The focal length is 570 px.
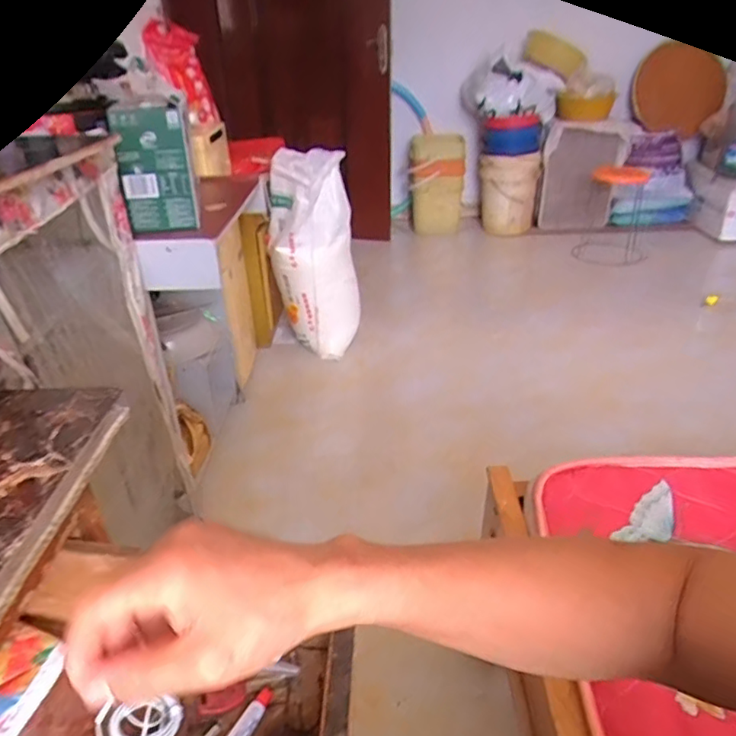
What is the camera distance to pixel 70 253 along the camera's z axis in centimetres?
80.3

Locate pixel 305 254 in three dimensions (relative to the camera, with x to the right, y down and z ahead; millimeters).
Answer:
(-197, -362, 1811)

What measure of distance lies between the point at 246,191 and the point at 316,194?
0.321 metres

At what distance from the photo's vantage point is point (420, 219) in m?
2.686

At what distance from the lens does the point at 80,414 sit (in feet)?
1.372

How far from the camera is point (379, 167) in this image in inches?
100.66

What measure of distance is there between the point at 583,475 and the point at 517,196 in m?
1.817

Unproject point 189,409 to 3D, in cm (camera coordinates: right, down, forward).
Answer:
(-45.4, 10.6, 144.8)

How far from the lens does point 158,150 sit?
101.0 cm

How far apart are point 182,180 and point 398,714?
102.2cm

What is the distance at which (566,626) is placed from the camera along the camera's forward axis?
0.325m

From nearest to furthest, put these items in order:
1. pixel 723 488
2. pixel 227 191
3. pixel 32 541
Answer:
pixel 32 541 < pixel 723 488 < pixel 227 191

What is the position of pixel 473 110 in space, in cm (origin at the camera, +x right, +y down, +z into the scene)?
(43.6, -106.6, 235.4)

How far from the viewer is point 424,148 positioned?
2434 mm

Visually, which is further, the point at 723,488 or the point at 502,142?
the point at 502,142

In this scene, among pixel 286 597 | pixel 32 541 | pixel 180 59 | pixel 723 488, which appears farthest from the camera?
pixel 180 59

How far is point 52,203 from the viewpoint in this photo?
2.451 feet

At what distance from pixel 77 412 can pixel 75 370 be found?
1.412 ft

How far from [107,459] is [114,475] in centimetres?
3.0

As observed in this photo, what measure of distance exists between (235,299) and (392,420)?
2.109 ft

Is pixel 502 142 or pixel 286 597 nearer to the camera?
pixel 286 597

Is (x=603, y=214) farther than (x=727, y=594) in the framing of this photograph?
Yes

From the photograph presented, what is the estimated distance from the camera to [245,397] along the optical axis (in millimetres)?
1805
